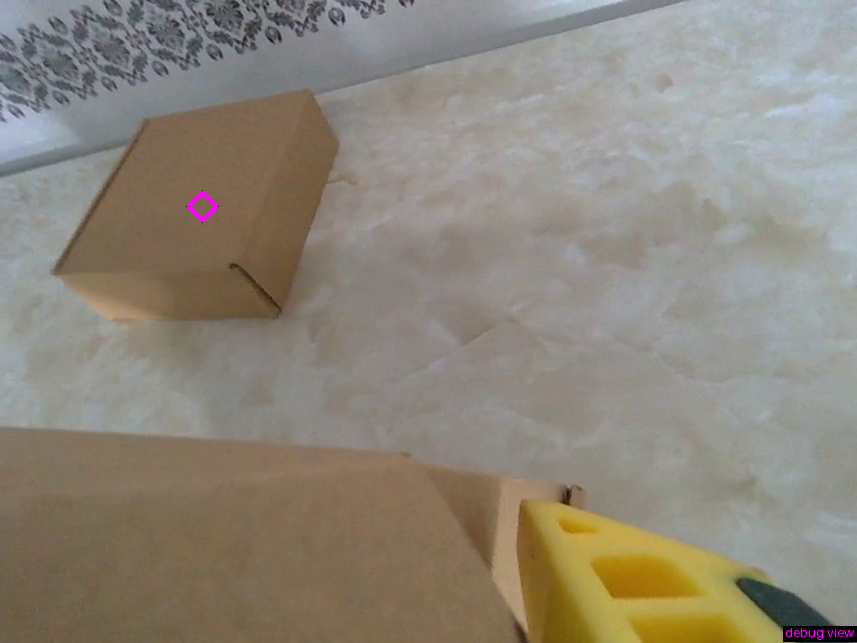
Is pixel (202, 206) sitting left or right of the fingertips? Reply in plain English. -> Pretty sure it's left.
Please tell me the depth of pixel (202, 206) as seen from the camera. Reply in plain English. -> Approximately 13.1 inches.
